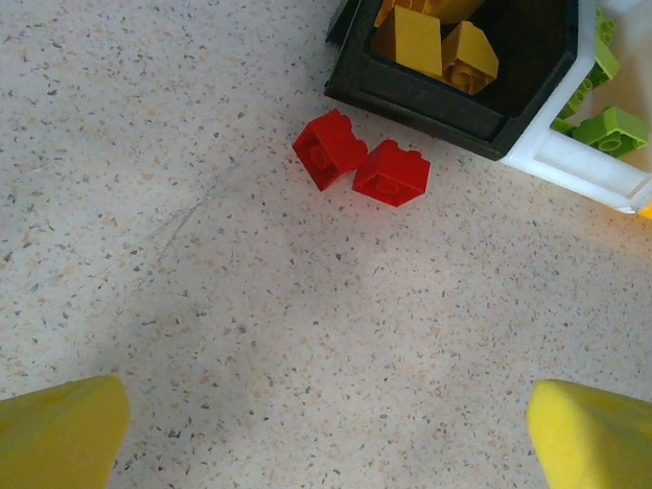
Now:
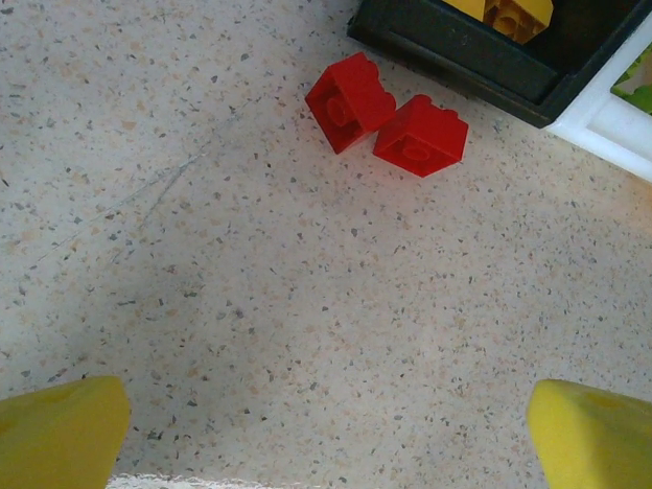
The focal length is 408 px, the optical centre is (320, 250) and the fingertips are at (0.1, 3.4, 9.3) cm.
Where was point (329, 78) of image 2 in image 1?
[310, 131]
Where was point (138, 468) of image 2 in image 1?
[161, 462]
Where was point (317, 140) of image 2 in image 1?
[303, 180]
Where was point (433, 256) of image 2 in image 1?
[408, 274]
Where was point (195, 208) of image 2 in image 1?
[203, 242]
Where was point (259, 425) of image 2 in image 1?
[262, 424]
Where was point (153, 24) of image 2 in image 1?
[165, 94]
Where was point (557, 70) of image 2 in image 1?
[503, 113]
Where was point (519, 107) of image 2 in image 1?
[475, 144]
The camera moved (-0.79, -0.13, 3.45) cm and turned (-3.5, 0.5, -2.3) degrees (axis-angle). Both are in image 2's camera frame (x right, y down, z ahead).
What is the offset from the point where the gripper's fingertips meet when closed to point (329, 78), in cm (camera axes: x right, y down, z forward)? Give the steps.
Match in image 1: (310, 131)
Lens distortion: small
With the camera's turn undone = (310, 131) rotated by (3.5, -0.5, 2.3) degrees = (312, 103)
Shift in y = 103 - 78 = 25 px
Pixels from centre = 103 - 250 = -147 px
Depth = (focal length · move down - pixels from centre · move ahead) / shift = (408 · (-0.13) - (-147) · 3.45) / 25 = (-53.04 - (-507.15)) / 25 = 454.11 / 25 = 18.2 cm
Right of the camera = (x - centre x) · depth / focal length = (329 - 320) · 18.2 / 408 = 0.4 cm
Down from the camera = (y - centre y) · depth / focal length = (78 - 250) · 18.2 / 408 = -7.7 cm
From the fingertips = (right, down, depth) - fingertips = (0.4, -7.7, 18.2) - (0.1, 3.4, 9.3) = (0.3, -11.1, 8.9) cm
Is that point where the fingertips would close? no
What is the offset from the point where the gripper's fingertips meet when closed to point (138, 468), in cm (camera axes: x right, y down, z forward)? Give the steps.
Match in image 1: (161, 462)
Lens distortion: small
With the camera's turn undone = (161, 462) rotated by (3.5, -0.5, 2.3) degrees = (154, 426)
Shift in y = 426 - 468 = -42 px
Pixels from centre = 426 - 250 = 176 px
Depth = (focal length · move down - pixels from centre · move ahead) / shift = (408 · (-0.13) - 176 · 3.45) / (-42) = (-53.04 - 607.2) / (-42) = -660.24 / (-42) = 15.7 cm
Right of the camera = (x - centre x) · depth / focal length = (138 - 320) · 15.7 / 408 = -7.0 cm
Down from the camera = (y - centre y) · depth / focal length = (468 - 250) · 15.7 / 408 = 8.4 cm
From the fingertips = (right, down, depth) - fingertips = (-7.0, 8.4, 15.7) - (0.1, 3.4, 9.3) = (-7.1, 5.0, 6.4) cm
Is that point where the fingertips would close? no
